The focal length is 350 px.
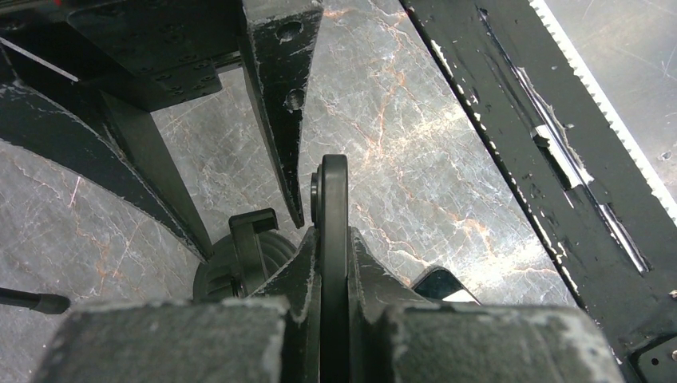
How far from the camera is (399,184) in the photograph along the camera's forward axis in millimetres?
347

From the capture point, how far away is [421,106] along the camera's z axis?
0.357m

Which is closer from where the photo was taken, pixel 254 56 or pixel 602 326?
pixel 254 56

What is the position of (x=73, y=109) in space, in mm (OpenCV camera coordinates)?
(-76, -23, 95)

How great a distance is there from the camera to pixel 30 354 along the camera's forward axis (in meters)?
0.339

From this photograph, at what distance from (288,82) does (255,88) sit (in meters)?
0.012

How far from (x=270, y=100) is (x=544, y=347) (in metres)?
0.108

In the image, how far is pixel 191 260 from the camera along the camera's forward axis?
13.58 inches

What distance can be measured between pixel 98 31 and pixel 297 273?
0.080 m

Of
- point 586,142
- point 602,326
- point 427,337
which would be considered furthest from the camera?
point 586,142

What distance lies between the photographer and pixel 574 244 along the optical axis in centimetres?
33.2

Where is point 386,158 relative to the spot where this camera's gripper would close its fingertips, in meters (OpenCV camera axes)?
(0.045, -0.053, 0.202)

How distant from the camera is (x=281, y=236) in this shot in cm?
34.0

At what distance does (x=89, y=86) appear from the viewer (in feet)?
0.373

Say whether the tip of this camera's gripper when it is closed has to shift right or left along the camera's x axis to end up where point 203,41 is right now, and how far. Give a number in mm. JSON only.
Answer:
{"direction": "left", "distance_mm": 45}

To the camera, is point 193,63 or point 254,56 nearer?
point 254,56

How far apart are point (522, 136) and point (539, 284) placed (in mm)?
146

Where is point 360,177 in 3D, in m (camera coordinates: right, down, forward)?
(0.017, -0.015, 0.349)

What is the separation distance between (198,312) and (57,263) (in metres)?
0.425

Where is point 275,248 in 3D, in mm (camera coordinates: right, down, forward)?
(-66, 54, 333)

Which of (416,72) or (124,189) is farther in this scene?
(416,72)

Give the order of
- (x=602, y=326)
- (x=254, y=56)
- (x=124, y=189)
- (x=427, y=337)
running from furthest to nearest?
1. (x=602, y=326)
2. (x=124, y=189)
3. (x=254, y=56)
4. (x=427, y=337)

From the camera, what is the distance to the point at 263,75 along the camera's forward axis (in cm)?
10.7

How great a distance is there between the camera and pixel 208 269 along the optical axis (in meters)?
0.329

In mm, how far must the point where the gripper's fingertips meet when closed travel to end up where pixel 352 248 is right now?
37

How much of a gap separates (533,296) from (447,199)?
0.122 meters

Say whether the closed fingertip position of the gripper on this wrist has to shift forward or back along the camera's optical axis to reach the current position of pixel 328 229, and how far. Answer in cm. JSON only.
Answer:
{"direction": "back", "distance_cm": 5.4}
